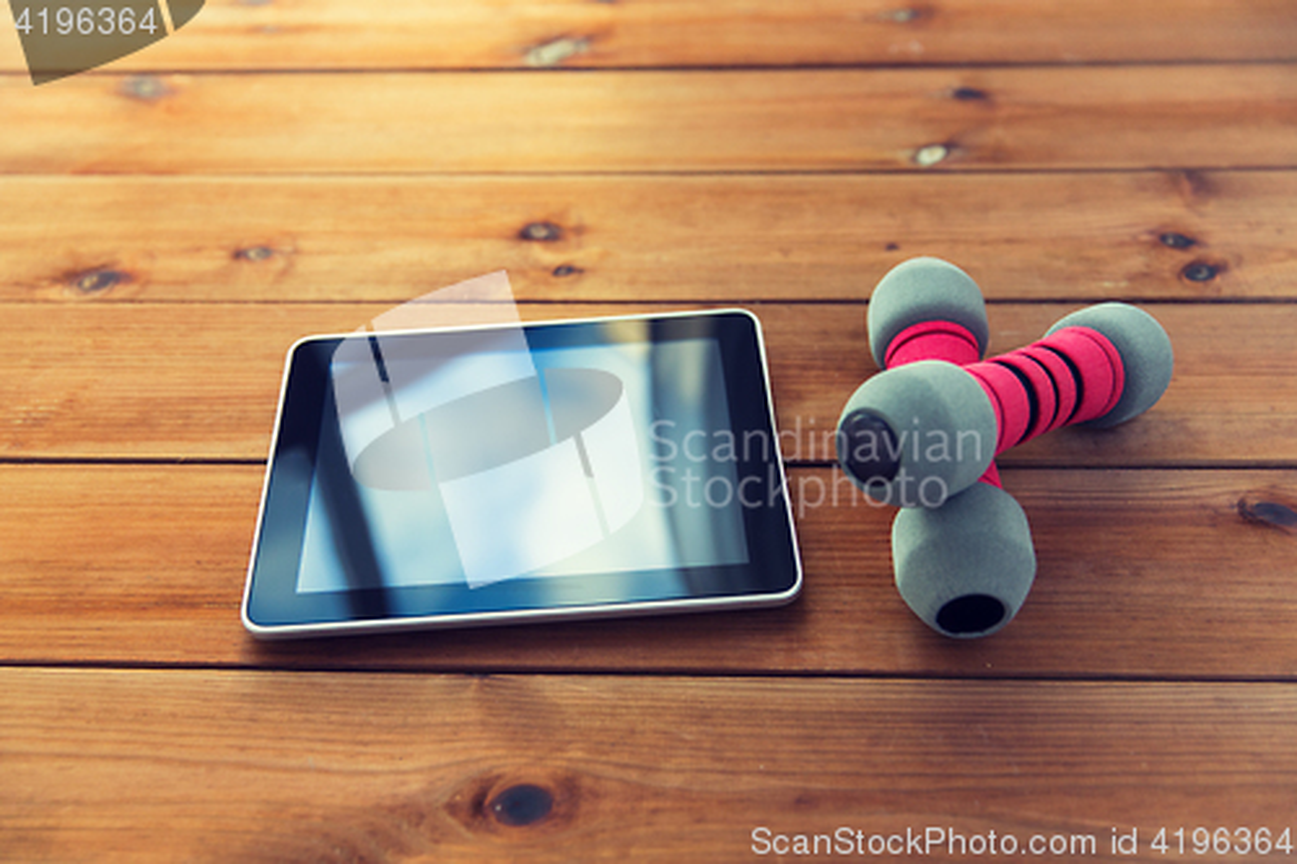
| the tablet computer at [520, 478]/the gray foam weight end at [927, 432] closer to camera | The gray foam weight end. |
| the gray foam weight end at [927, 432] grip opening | 6.4 centimeters. |
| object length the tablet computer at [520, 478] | 26.2 centimeters. |
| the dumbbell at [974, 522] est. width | 6.4 centimeters. |
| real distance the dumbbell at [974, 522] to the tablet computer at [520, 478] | 22.4 centimeters. |
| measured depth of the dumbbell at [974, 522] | 51.8 centimeters. |
